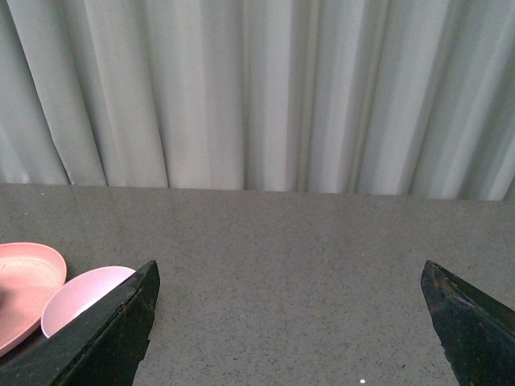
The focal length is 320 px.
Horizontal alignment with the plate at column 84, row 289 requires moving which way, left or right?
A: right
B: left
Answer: B
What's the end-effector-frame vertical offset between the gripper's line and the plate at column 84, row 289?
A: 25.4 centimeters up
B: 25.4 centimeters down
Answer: B
